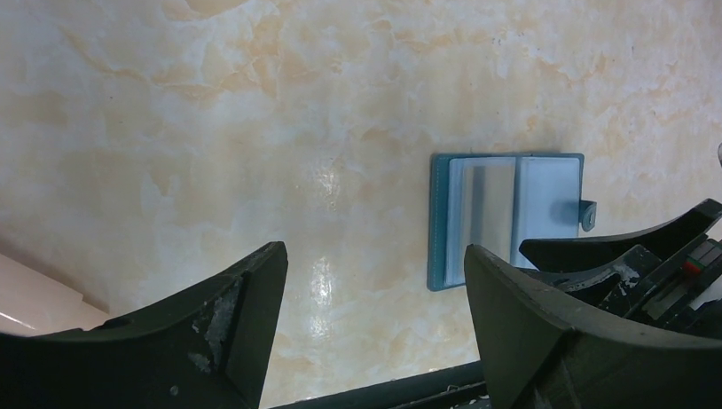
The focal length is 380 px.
The camera is separated from the card holder located at 509,214 by 31 centimeters.
Between point 372,279 and point 487,257, the greater distance from the camera belongs to point 372,279.
Point 499,20 lies at roughly 29 centimeters from the camera.
Relative to the camera, point 313,319 sits at a depth of 25 centimeters.
Measured point to point, point 151,266 and the card holder located at 509,214 are 26 centimeters apart.
